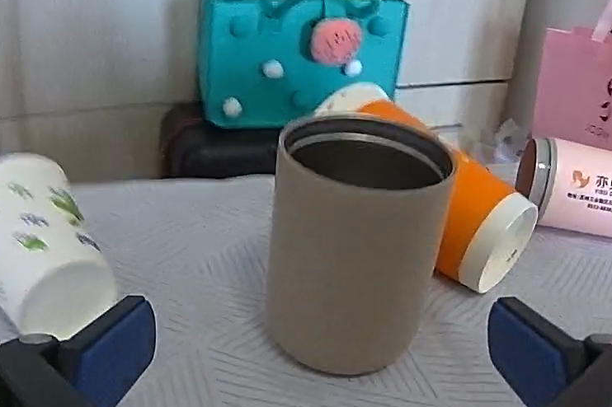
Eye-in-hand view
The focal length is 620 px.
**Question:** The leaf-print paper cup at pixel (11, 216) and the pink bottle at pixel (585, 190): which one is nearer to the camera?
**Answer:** the leaf-print paper cup

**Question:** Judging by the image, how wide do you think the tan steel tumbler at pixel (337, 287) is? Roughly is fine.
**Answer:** 7cm

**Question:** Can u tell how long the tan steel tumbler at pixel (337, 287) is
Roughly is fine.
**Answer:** 11cm

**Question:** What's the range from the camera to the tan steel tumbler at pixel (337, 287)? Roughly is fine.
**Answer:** 24cm

